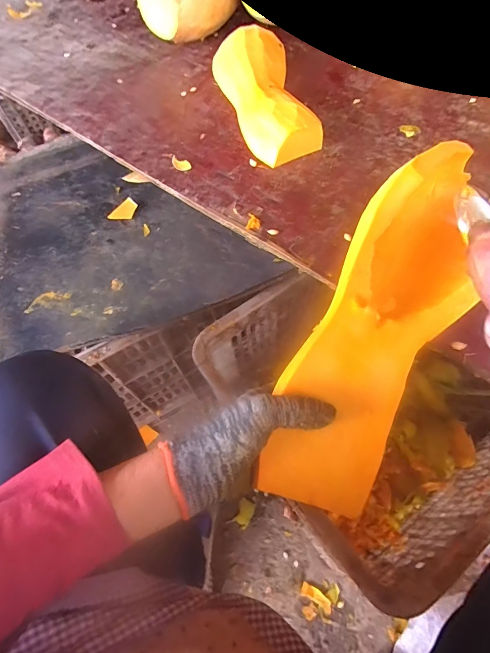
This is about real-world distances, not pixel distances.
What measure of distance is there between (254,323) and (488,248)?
0.309 meters

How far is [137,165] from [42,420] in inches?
15.31

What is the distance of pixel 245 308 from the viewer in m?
0.474

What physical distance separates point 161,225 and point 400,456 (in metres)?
0.533

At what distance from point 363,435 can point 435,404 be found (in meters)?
0.415

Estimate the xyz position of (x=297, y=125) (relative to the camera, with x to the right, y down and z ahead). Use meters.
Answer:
(0.069, -0.265, 0.480)

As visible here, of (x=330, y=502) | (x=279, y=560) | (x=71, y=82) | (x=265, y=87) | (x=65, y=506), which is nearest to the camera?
(x=65, y=506)

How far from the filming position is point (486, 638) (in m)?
0.253

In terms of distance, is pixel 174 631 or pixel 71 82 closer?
pixel 174 631

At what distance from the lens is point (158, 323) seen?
1.490ft

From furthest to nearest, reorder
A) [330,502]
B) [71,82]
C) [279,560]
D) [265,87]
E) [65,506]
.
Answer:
[71,82]
[279,560]
[265,87]
[330,502]
[65,506]

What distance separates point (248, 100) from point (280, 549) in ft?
2.317

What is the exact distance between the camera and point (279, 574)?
58.1cm

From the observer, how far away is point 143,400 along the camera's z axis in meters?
0.620

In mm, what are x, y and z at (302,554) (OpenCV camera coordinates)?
(93, 369, 591)

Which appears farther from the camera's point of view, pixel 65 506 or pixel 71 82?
pixel 71 82

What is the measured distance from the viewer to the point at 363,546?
54.0 cm

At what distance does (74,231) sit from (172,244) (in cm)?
15.9

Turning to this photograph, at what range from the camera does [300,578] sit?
57.5cm

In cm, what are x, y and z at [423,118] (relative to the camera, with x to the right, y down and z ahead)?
(26.4, -30.7, 53.7)

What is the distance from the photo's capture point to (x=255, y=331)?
532mm

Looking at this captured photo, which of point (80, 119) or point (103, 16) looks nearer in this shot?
point (80, 119)

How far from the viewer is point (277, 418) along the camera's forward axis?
27.3cm
